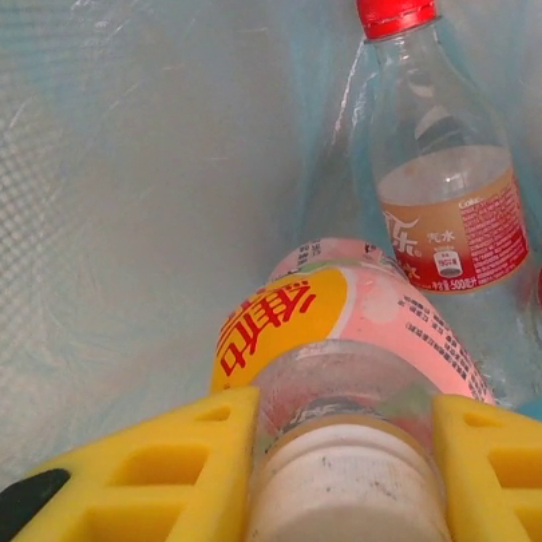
the red-capped bottle L/R:
Right.
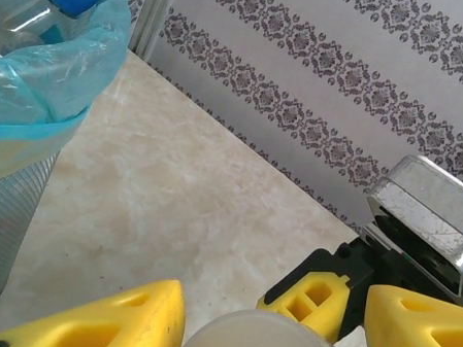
the blue-capped bottle L/R:
Left.
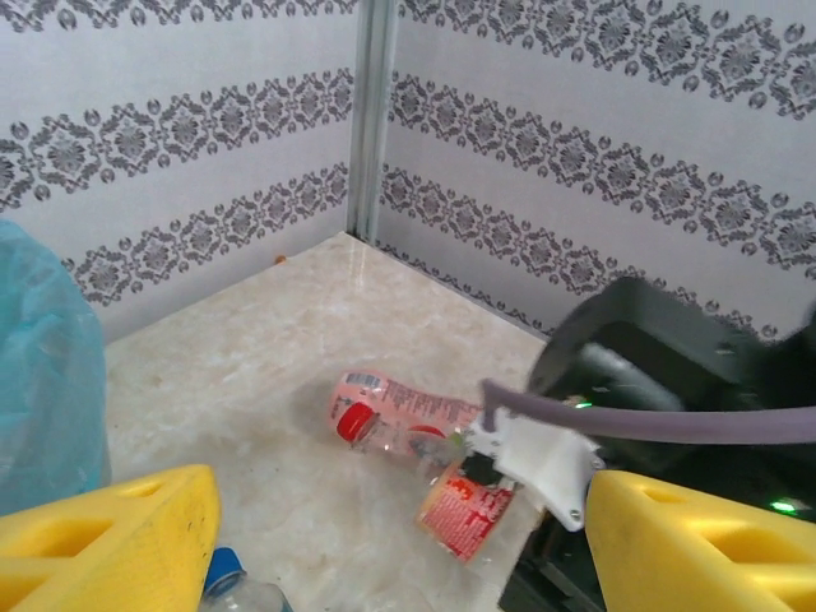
the blue-capped bottle L/R:
Left.
